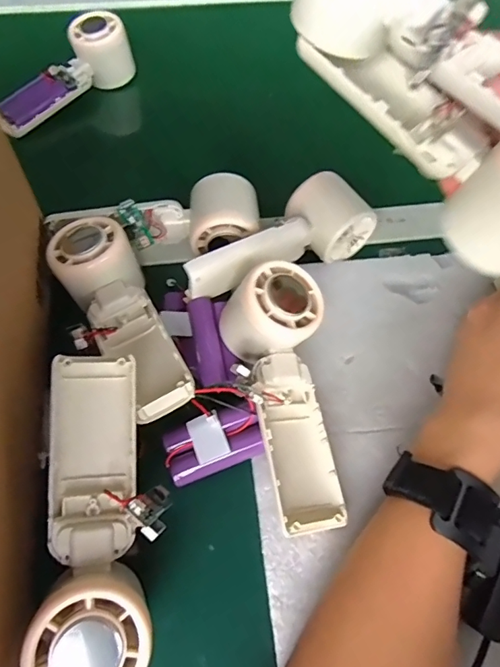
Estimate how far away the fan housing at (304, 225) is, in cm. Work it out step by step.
Edges: (190, 299), (351, 187)
Real size ≈ 15.1 cm
Size in the image = √((351 - 190)² + (299 - 187)²) = 196 px
Focal length ≈ 470 px
Depth = focal length × real size / size in the image = 470 × 15.1 / 196 = 36.2 cm
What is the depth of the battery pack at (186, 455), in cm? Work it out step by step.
Edges: (168, 462), (258, 425)
Real size ≈ 6.2 cm
Size in the image = √((258 - 168)² + (462 - 425)²) = 97 px
Depth = focal length × real size / size in the image = 470 × 6.2 / 97 = 30.0 cm
